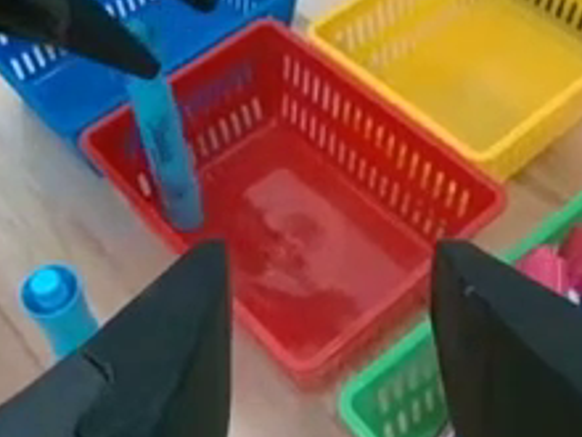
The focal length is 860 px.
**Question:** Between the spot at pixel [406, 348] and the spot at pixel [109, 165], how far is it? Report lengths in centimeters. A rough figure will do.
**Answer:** 14 cm

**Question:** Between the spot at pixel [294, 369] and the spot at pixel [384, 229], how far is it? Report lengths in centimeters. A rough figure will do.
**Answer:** 12 cm

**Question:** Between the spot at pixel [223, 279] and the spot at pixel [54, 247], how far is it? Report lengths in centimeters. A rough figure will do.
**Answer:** 33 cm

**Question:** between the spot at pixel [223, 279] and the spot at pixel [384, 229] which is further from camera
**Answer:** The spot at pixel [384, 229]

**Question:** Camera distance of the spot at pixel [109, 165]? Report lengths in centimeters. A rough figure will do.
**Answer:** 36 cm

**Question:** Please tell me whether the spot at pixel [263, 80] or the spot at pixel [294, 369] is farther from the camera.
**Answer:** The spot at pixel [263, 80]

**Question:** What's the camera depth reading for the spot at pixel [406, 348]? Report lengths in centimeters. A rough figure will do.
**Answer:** 31 cm

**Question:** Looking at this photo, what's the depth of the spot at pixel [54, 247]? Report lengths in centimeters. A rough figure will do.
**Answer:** 41 cm

